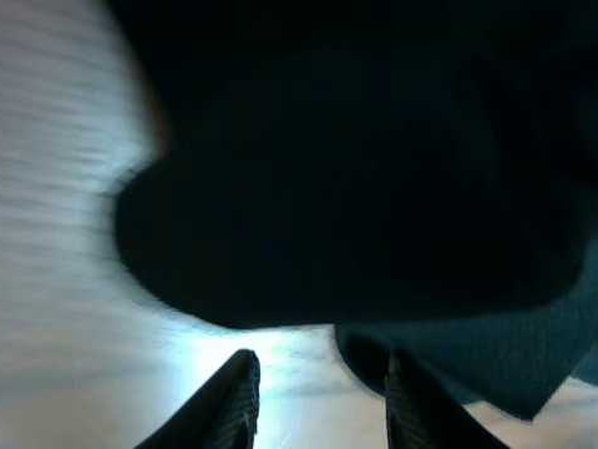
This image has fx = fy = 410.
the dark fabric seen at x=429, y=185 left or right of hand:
right
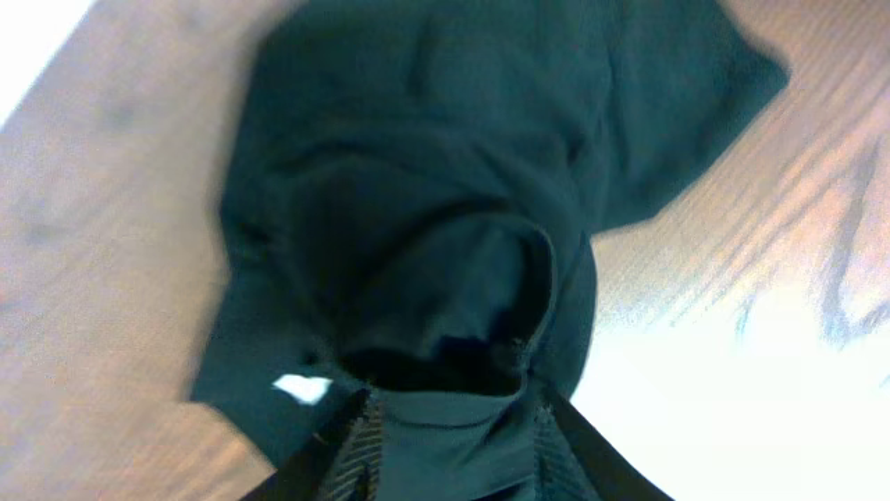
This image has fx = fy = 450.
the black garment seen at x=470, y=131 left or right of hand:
right
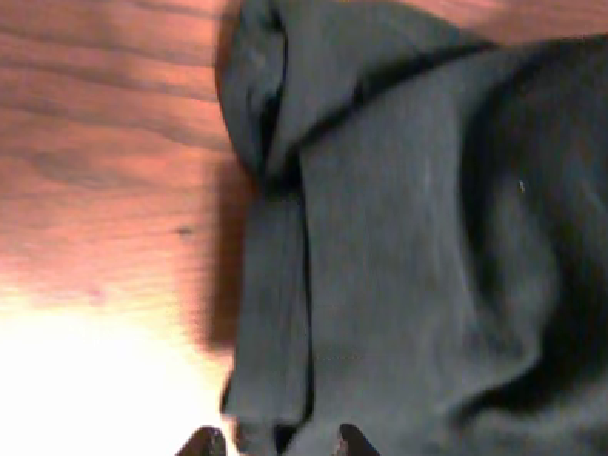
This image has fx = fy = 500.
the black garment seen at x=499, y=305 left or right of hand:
right
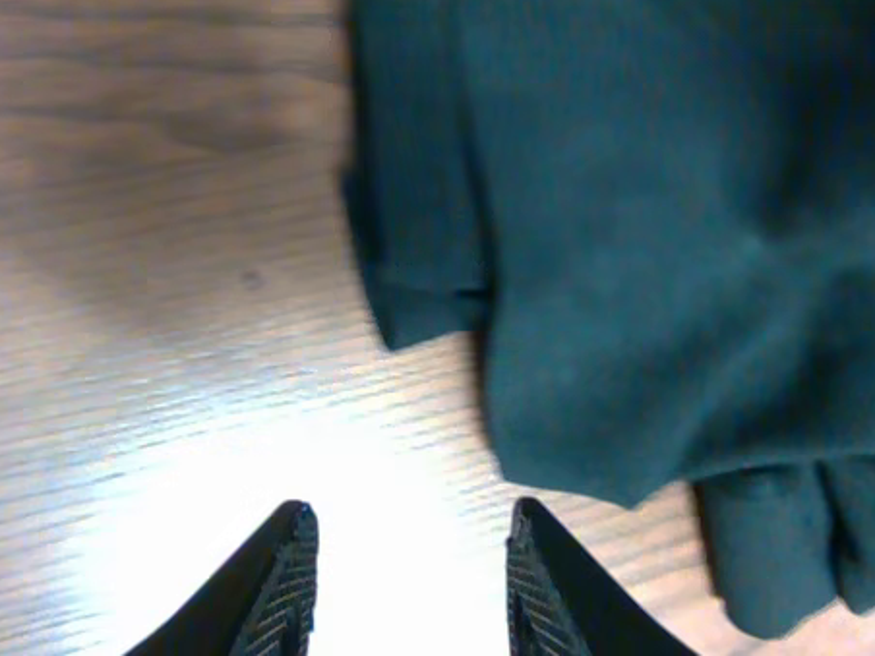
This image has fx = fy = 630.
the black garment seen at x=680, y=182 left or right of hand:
right
